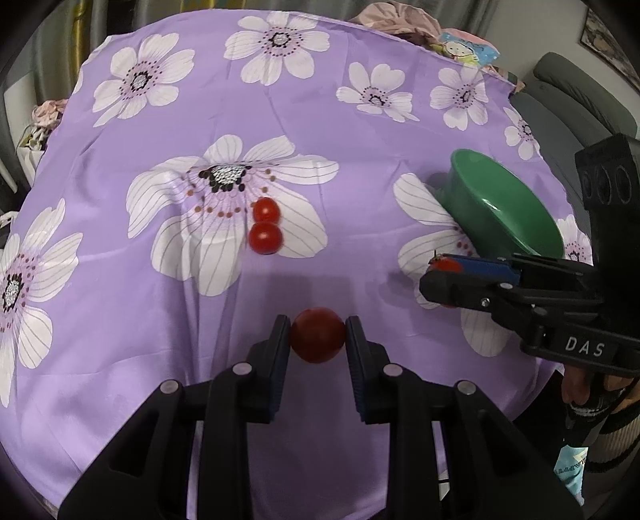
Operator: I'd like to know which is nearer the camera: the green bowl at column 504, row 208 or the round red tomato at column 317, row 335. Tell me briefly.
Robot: It's the round red tomato.
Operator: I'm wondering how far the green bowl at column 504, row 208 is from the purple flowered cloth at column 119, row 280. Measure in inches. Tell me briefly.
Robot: approx 19.9 in
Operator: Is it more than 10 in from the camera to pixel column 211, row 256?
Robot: no
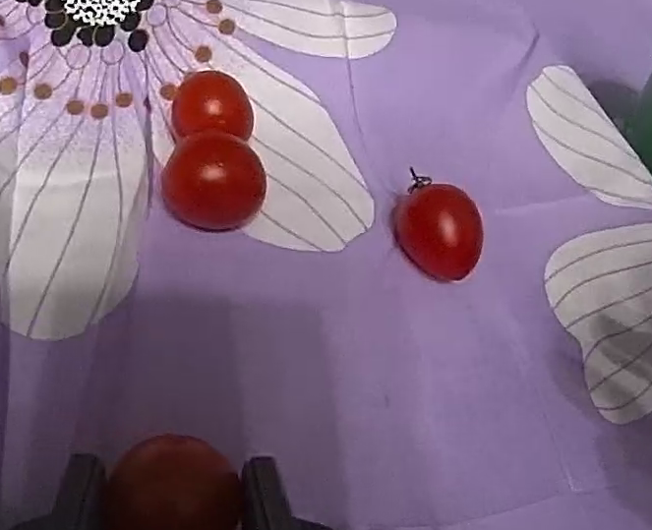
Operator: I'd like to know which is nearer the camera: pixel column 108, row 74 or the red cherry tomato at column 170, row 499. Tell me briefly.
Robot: It's the red cherry tomato at column 170, row 499.
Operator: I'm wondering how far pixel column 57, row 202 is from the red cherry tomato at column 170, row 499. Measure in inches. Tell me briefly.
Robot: approx 3.7 in
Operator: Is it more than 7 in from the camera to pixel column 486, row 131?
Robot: yes
